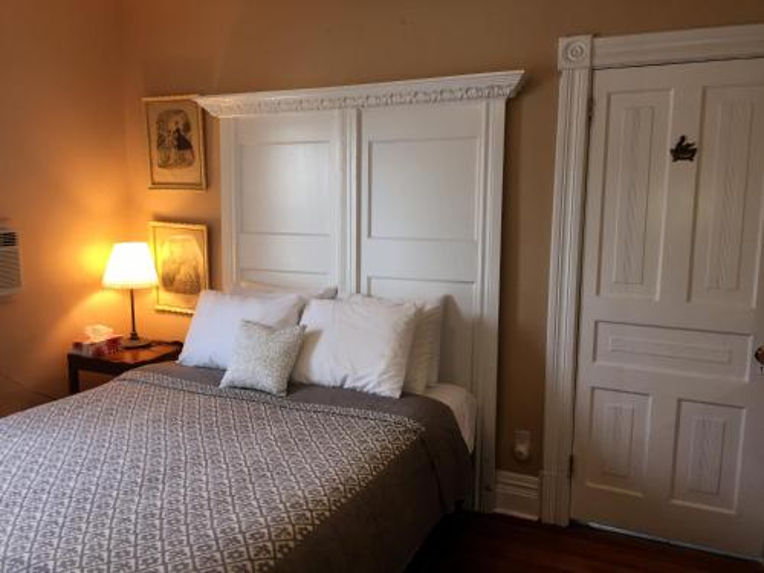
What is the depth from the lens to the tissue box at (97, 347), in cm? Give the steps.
Opposite edges: (71, 350), (121, 343)
True size across the line of sight ≈ 26.9 cm
Size in pixels = √((121 - 71)² + (350 - 343)²) = 50 px
Focal length ≈ 620 px
Depth = focal length × true size / size in pixels = 620 × 26.9 / 50 = 333.6 cm
